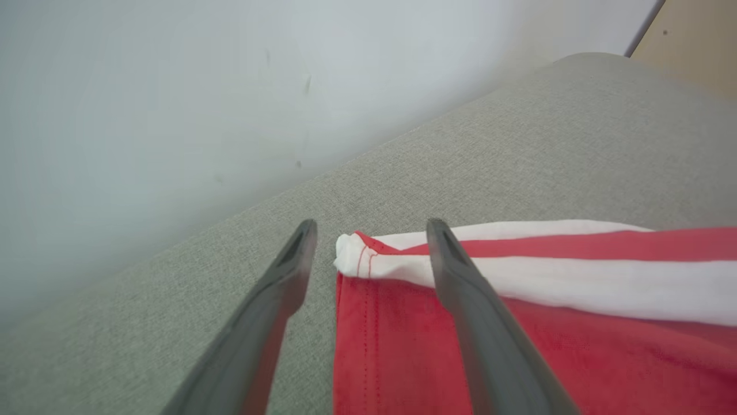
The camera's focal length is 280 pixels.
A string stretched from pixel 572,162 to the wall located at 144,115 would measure thirty-eight centimetres.
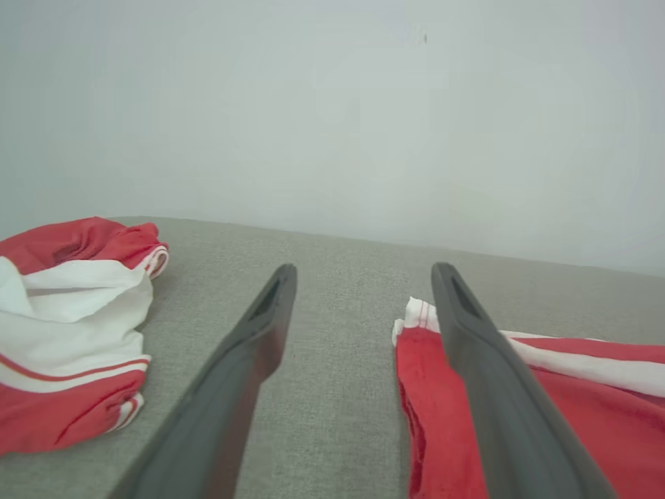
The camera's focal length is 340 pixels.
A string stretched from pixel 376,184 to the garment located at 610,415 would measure forty-two centimetres.
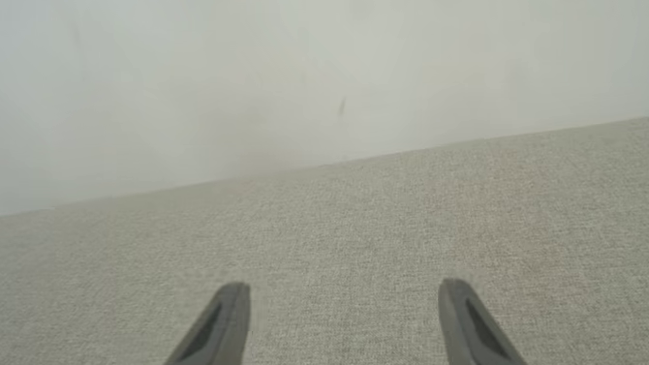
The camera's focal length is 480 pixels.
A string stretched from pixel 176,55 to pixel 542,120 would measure forty centimetres.
